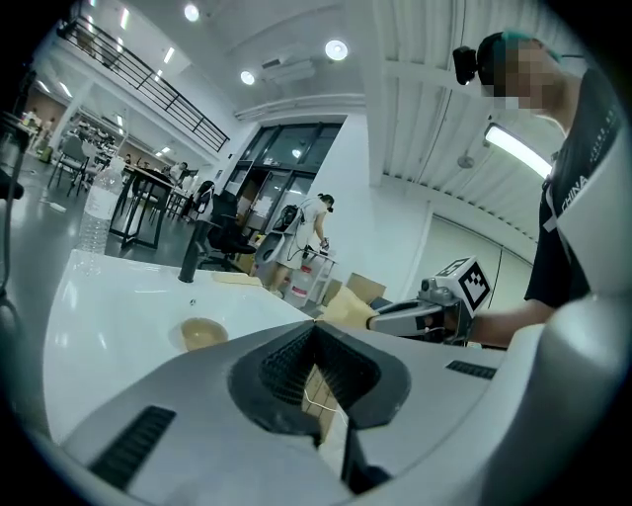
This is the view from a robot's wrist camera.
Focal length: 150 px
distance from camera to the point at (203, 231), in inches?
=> 13.7
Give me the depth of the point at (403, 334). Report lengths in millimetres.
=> 167
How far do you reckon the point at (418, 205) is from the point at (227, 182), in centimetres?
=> 582.8
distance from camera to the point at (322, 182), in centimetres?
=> 303.7
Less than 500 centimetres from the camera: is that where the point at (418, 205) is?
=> yes
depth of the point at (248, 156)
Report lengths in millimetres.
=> 4648
